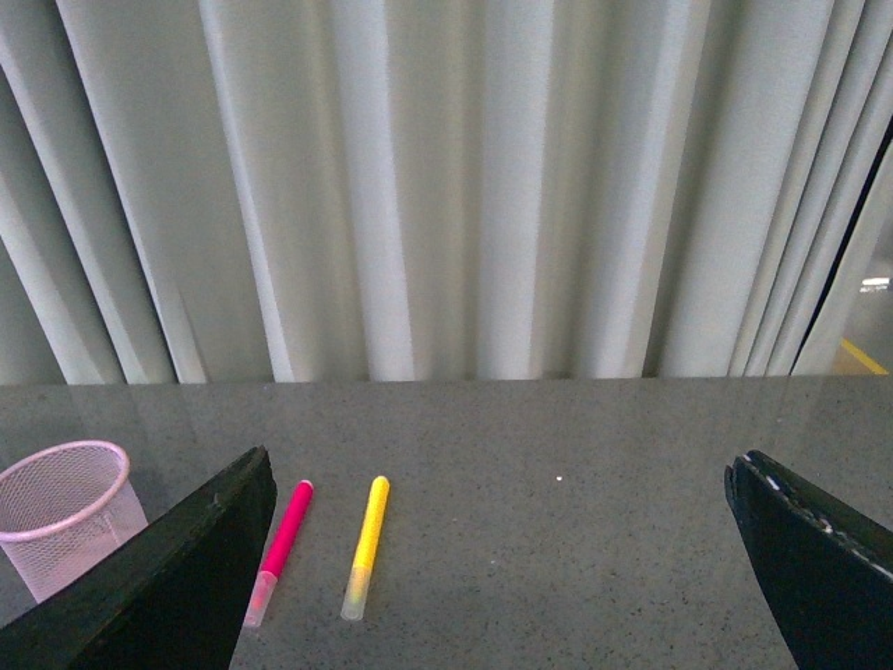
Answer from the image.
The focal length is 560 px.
> How far should the end effector advance along its axis to be level with the pink pen seen at (278,552)?
a: 97 mm
b: 66 mm
c: 213 mm
d: 144 mm
c
> To point the jaws dead-on at the pink pen seen at (278,552), how much should they move horizontally and vertically in the gripper's frame?
a: right 140 mm, up 286 mm
b: right 140 mm, down 286 mm
c: left 140 mm, up 286 mm
d: left 140 mm, down 286 mm
d
